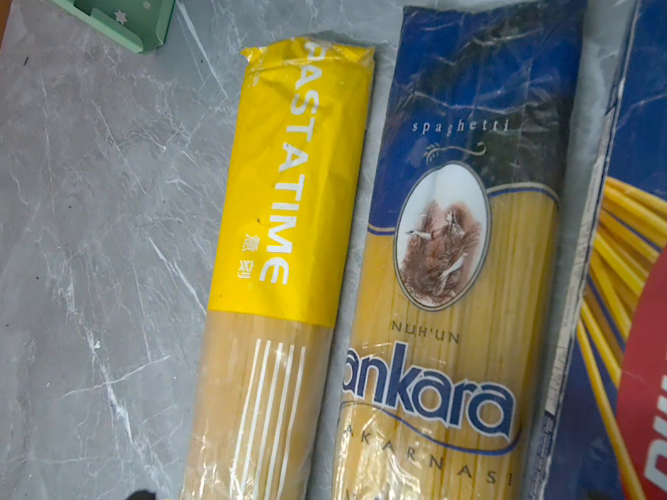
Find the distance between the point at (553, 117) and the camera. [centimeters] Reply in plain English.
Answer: Approximately 16 cm.
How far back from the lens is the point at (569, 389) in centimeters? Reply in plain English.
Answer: About 12 cm.
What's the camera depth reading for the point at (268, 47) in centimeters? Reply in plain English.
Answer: That's 25 cm.
